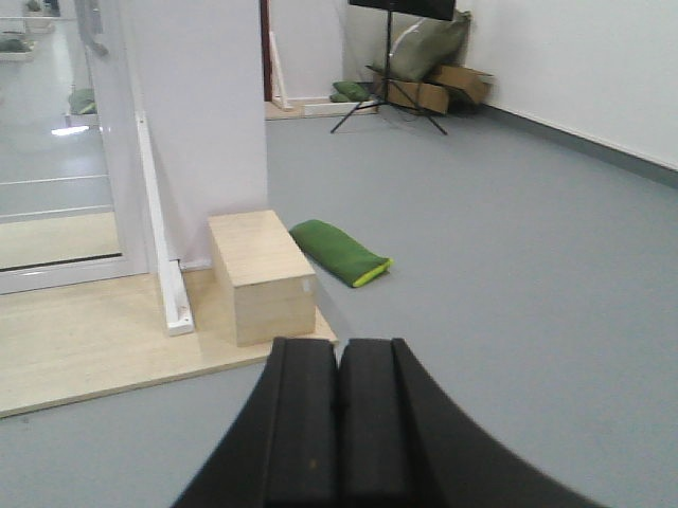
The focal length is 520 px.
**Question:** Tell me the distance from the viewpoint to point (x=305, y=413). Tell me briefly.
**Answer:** About 10.3 centimeters.

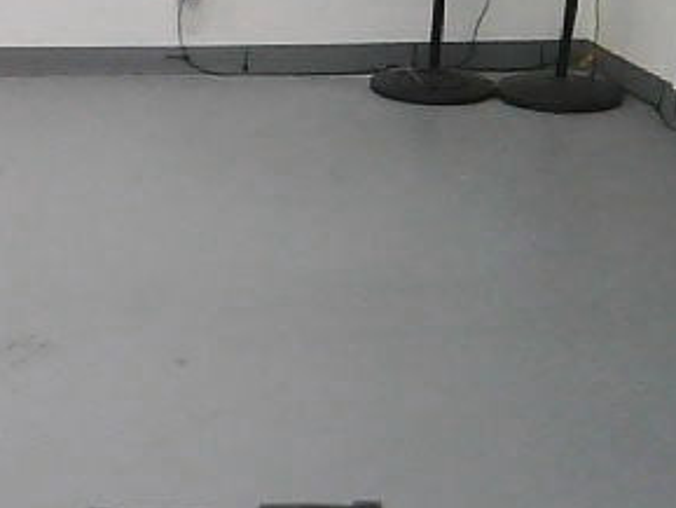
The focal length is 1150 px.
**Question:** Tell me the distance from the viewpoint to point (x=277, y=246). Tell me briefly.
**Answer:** About 256.0 centimeters.

